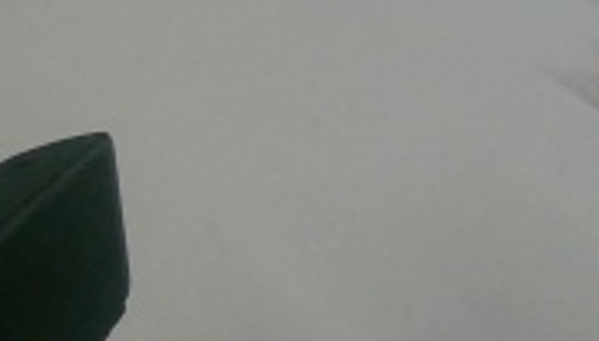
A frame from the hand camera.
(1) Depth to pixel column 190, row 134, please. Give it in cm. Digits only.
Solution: 20.7
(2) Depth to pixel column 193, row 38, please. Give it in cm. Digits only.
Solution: 24.0
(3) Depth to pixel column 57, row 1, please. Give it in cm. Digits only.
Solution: 26.2
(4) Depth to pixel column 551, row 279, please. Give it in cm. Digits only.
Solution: 16.1
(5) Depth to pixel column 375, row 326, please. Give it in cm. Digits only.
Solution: 15.9
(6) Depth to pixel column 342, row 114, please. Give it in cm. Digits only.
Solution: 20.7
